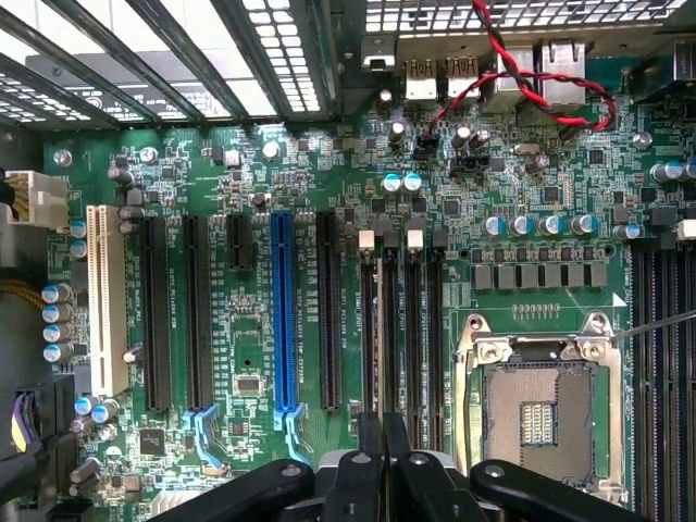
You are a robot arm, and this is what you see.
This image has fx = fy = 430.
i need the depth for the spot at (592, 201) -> 0.196m
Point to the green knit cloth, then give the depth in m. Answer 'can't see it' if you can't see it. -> can't see it
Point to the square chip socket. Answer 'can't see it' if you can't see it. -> (541, 408)
